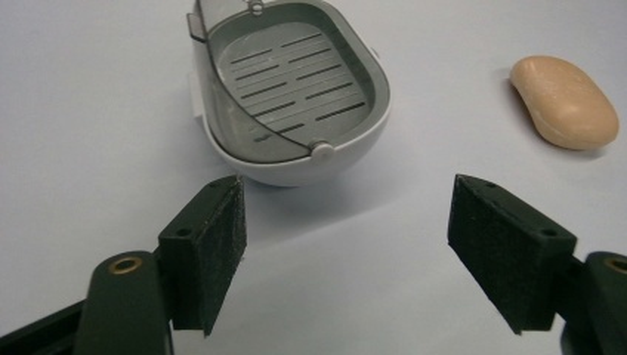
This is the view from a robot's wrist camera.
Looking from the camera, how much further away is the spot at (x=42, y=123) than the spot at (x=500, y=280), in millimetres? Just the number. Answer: 104
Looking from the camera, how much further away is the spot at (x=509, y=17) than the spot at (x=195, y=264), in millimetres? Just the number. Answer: 276
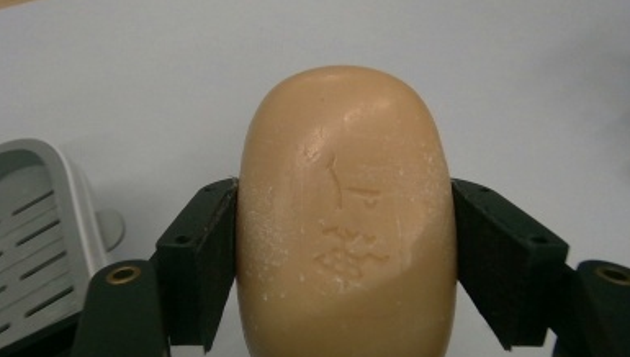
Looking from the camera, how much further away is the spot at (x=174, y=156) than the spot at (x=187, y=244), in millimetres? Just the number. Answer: 154
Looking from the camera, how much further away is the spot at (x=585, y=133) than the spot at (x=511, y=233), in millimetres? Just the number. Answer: 183
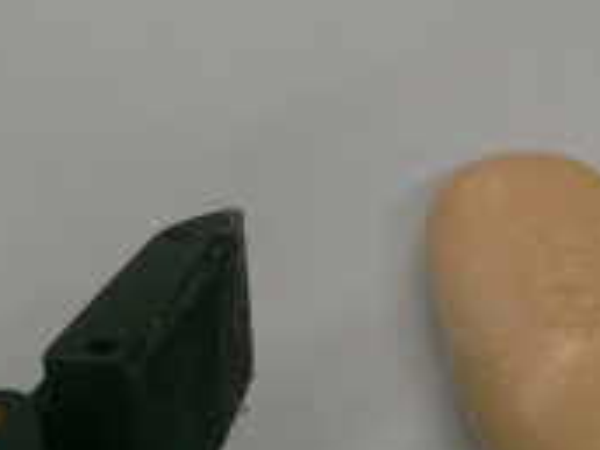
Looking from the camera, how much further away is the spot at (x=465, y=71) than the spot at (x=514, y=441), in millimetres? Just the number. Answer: 88
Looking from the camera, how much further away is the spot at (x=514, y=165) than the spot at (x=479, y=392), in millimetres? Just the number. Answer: 29
